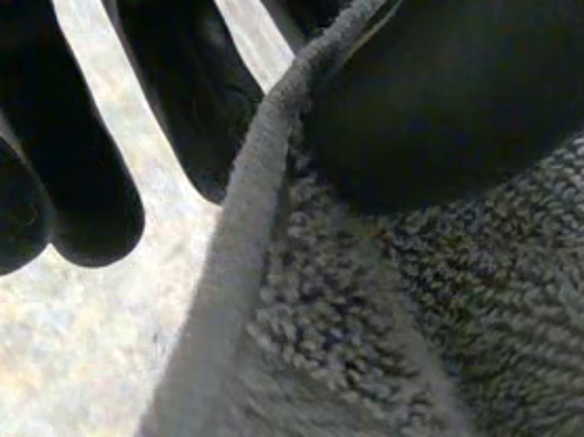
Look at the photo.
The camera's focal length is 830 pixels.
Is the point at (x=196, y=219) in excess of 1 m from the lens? no
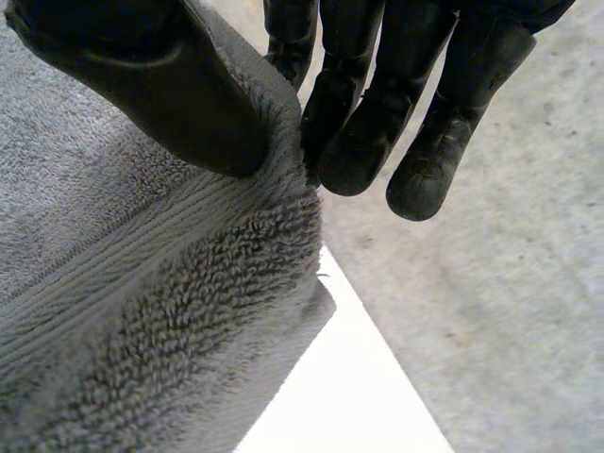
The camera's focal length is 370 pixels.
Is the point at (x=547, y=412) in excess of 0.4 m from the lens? yes
